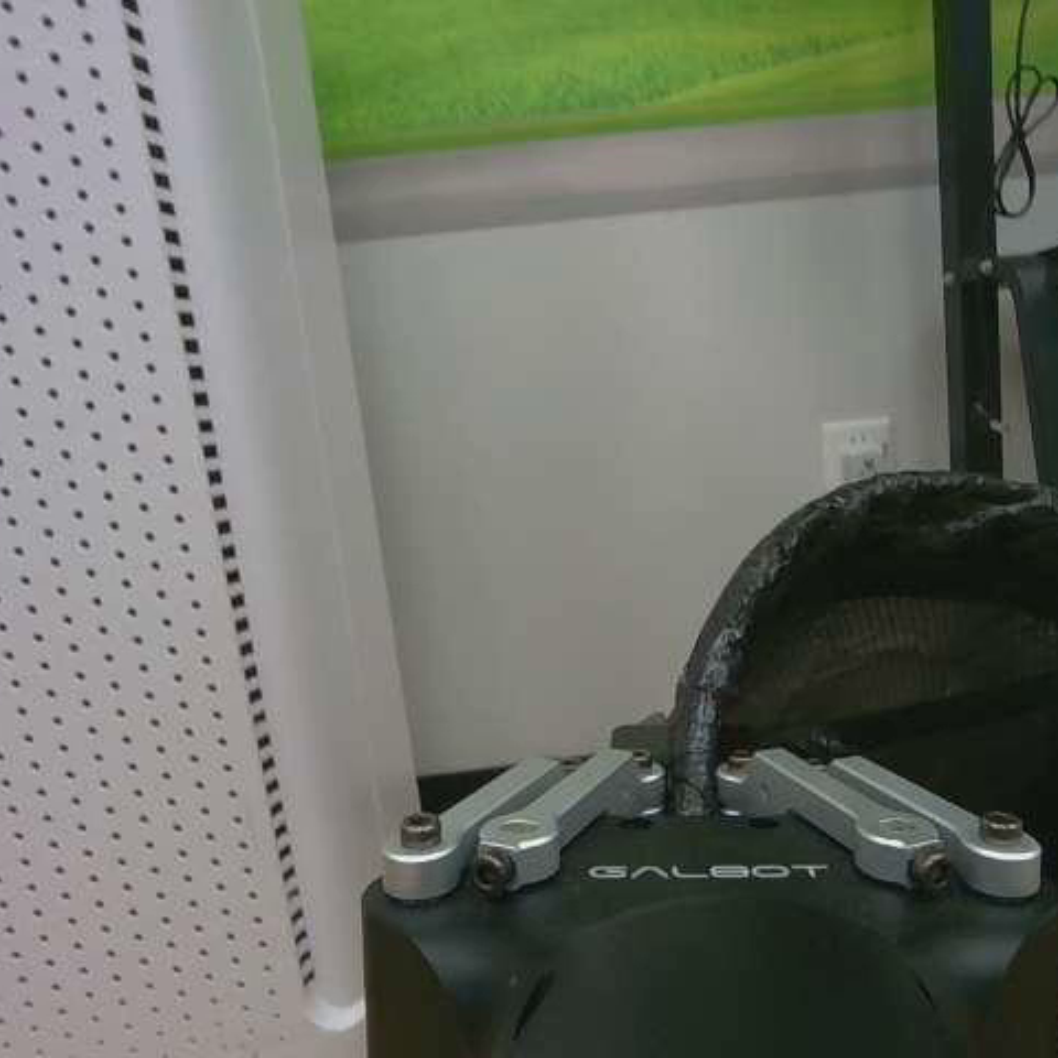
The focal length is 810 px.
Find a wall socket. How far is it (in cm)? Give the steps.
Pixel: (860, 452)
Edge pixels: (823, 456), (891, 448)
Span in the image = √((891 − 823)² + (456 − 448)²) = 68 px
Actual span ≈ 7.2 cm
Depth = focal length × actual span / span in the image = 810 × 7.2 / 68 = 85.8 cm
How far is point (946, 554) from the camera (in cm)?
20.8
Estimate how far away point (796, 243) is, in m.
0.806
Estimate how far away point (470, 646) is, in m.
0.850
